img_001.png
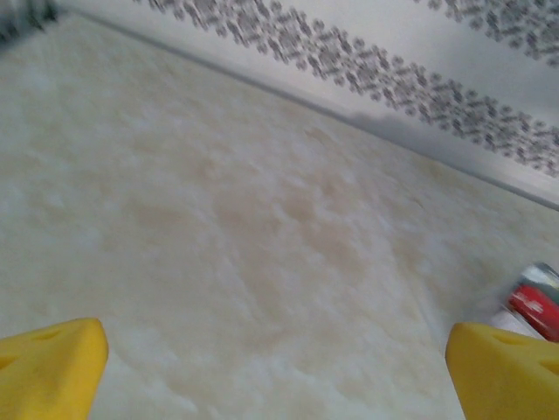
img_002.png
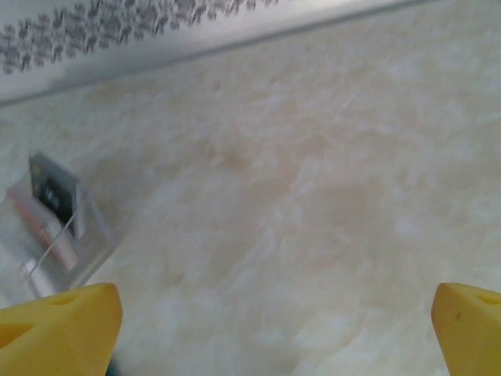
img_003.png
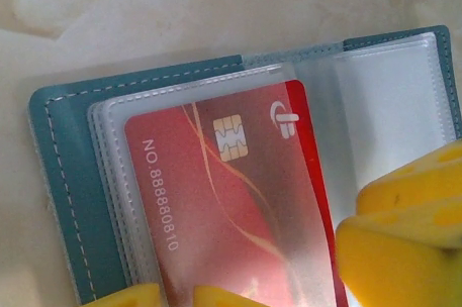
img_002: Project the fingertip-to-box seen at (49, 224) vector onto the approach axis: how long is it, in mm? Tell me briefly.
About 161 mm, forward only.
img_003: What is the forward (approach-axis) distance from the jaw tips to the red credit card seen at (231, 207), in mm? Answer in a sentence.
It's 16 mm.
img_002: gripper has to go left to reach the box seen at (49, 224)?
Yes
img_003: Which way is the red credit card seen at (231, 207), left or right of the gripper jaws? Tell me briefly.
From what I can see, right.
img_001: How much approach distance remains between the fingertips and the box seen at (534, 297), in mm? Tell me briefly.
About 178 mm, forward only.
